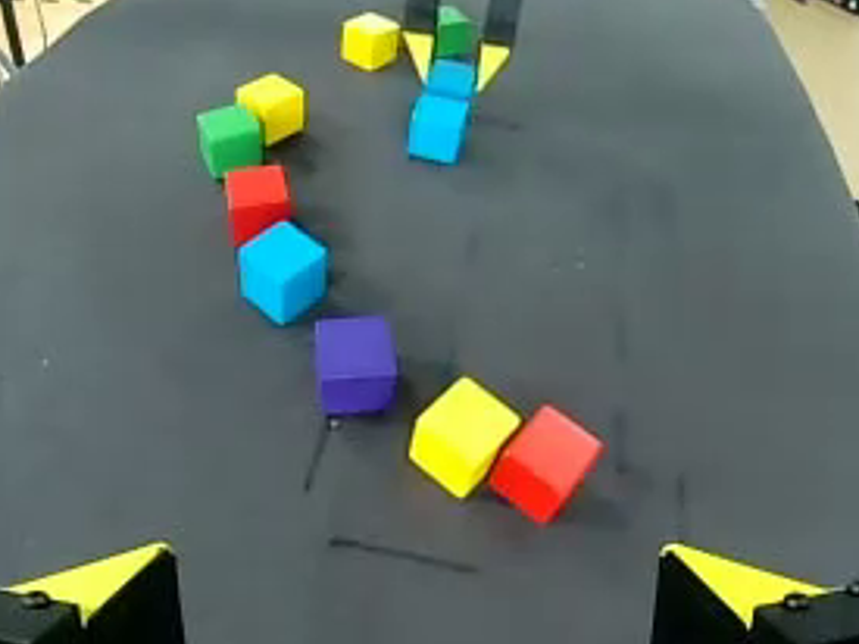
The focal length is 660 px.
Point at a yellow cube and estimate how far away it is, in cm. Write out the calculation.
Position in the image: (460, 432)
Edge pixels: (429, 477), (491, 394)
Size in pixels = sqrt((491 - 429)^2 + (477 - 394)^2) = 104 px
Real size: about 4.2 cm
Depth = focal length * real size / size in pixels = 660 * 4.2 / 104 = 26.7 cm
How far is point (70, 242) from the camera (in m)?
0.320
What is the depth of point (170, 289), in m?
0.310
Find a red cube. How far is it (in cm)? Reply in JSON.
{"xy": [535, 473], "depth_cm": 24.2}
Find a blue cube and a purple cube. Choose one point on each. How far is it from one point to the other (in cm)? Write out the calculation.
Blue cube: at (279, 261), depth: about 29.1 cm
Purple cube: at (354, 345), depth: about 26.7 cm
Offset in the image plane: about 5.3 cm
Depth offset = 29.1 - 26.7 = 2.4 cm
Distance = sqrt(offset in the image plane^2 + depth offset^2) = sqrt(5.3^2 + 2.4^2) = 5.8 cm
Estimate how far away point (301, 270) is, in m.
0.289
